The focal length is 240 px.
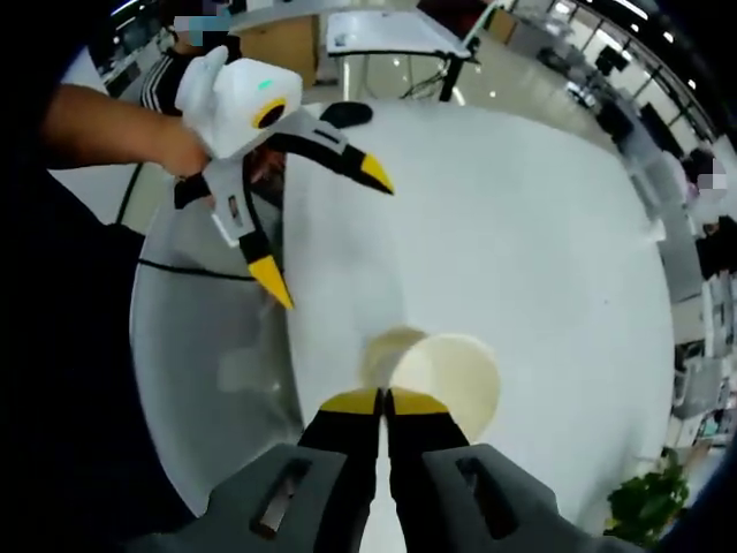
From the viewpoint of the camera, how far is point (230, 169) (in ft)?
0.478

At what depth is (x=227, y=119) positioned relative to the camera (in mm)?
95

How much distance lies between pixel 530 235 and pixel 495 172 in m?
0.137

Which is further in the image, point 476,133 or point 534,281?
point 476,133

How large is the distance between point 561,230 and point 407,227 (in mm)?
320

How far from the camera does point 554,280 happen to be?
0.346 meters

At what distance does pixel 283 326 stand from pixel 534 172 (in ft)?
1.828

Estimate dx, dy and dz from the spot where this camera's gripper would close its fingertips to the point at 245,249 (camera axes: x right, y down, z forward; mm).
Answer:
(-112, -78, 34)

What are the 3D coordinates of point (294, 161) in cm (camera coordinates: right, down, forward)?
(-14.5, -19.6, 35.6)

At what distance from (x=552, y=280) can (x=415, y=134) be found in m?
0.361

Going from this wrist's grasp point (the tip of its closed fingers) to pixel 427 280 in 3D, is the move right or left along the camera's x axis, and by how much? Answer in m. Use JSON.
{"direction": "right", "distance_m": 0.051}

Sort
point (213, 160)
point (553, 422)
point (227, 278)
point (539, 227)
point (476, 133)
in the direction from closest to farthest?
1. point (213, 160)
2. point (227, 278)
3. point (553, 422)
4. point (539, 227)
5. point (476, 133)

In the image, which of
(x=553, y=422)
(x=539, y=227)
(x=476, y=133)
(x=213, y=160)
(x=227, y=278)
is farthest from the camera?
(x=476, y=133)

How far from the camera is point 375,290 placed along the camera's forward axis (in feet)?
1.025

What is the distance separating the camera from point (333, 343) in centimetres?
29.0

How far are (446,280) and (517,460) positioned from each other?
12.60 inches

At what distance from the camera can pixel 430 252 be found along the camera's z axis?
33.4 centimetres

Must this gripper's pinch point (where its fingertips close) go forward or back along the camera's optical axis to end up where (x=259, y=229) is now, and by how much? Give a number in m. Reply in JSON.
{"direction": "forward", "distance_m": 0.041}

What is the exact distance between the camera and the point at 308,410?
10.37 inches

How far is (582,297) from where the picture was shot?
0.345 meters

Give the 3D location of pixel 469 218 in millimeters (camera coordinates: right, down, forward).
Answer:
(138, -96, 357)

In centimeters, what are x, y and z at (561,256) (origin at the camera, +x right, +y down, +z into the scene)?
(33.4, -4.3, 36.2)

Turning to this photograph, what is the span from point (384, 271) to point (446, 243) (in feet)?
0.330

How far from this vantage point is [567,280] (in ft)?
1.148

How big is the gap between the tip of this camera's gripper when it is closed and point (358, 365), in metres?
0.170

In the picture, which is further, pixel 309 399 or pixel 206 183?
pixel 309 399
